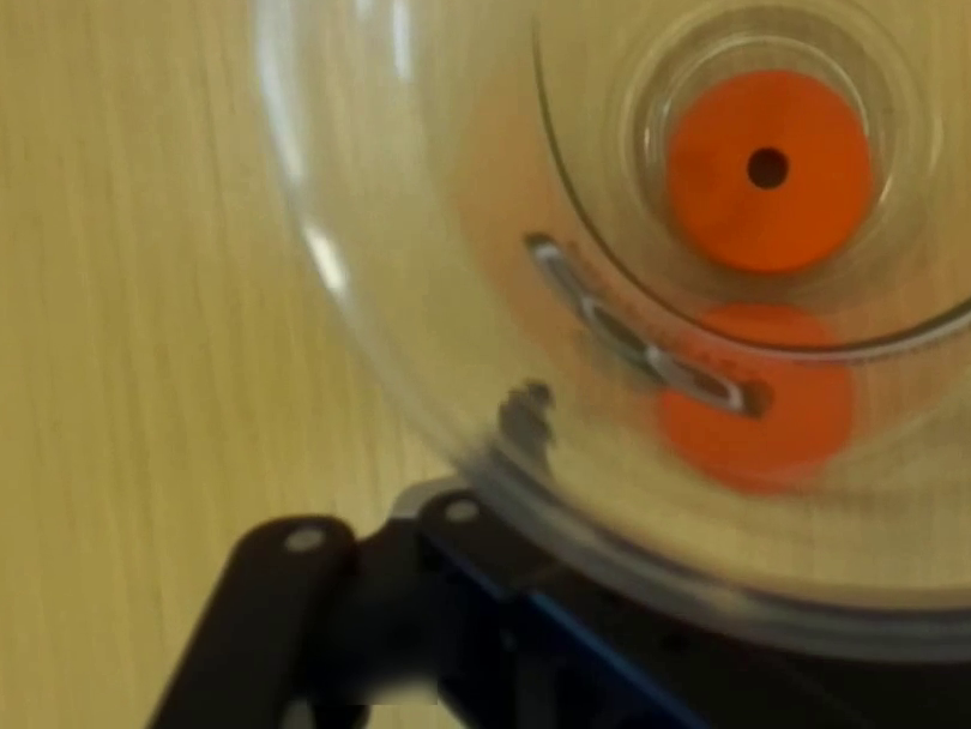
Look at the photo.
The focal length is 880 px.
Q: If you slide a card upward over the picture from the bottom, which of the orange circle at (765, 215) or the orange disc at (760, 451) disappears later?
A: the orange circle
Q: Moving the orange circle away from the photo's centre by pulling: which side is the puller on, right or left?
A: right
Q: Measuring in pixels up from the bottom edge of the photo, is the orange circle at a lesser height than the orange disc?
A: no
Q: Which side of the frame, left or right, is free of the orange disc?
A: left
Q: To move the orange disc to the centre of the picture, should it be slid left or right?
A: left
